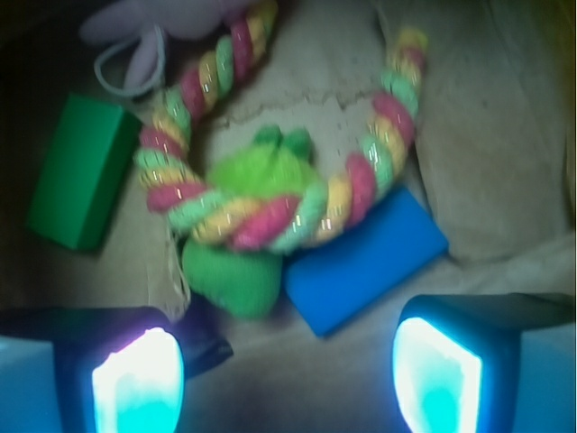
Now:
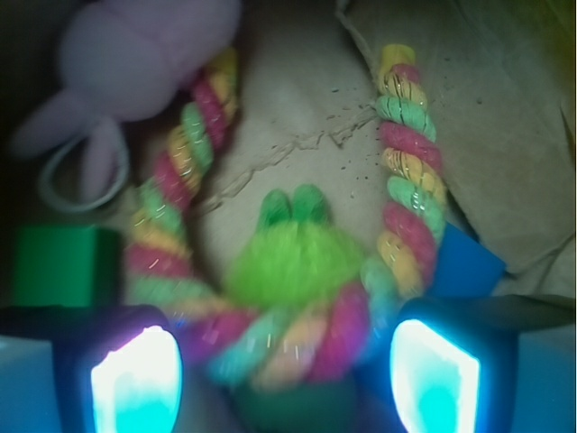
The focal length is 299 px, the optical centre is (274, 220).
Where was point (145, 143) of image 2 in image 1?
[182, 61]
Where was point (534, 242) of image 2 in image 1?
[490, 239]
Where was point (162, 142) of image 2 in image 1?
[196, 63]
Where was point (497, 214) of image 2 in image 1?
[461, 203]
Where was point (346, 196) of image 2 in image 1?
[333, 150]
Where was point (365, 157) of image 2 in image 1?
[362, 123]
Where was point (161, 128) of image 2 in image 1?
[199, 52]
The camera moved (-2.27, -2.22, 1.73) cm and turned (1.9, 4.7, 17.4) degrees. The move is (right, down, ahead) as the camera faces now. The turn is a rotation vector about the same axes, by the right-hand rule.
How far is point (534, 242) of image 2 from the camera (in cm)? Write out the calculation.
In image 1: (490, 239)
Lens distortion: too large to triangulate
Depth ≈ 10.7 cm
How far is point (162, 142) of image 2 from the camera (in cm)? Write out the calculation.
In image 1: (196, 63)
Lens distortion: small
Corrected for the turn = (196, 63) rotated by (-1.9, -4.7, -17.4) degrees = (128, 105)
Shift in y = 105 - 142 = -37 px
Pixels from centre = 105 - 220 = -115 px
Depth = (focal length × move down - pixels from centre × move ahead) / shift = (299 × (-2.22) - (-115) × 1.73) / (-37) = (-663.78 - (-198.95)) / (-37) = -464.83 / (-37) = 12.6 cm
